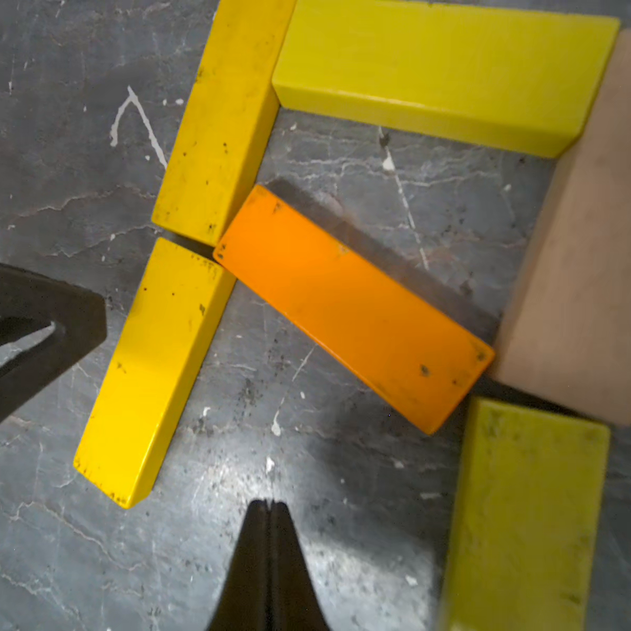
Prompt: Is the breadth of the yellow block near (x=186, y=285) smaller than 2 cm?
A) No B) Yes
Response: A

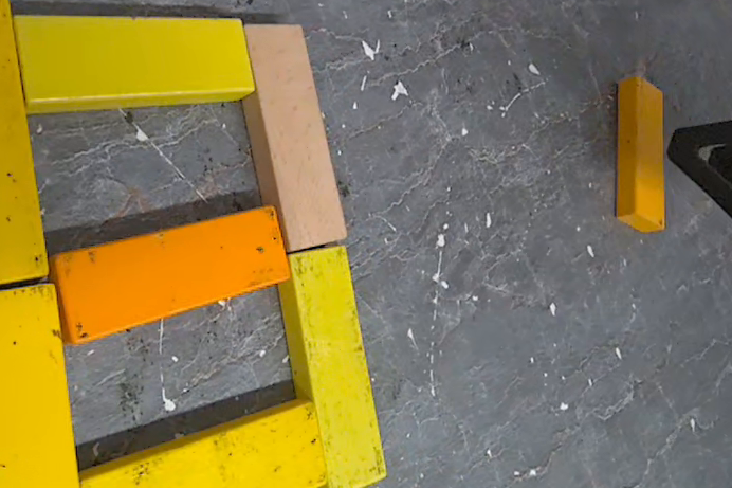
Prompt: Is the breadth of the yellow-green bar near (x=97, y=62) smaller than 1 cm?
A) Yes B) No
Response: B

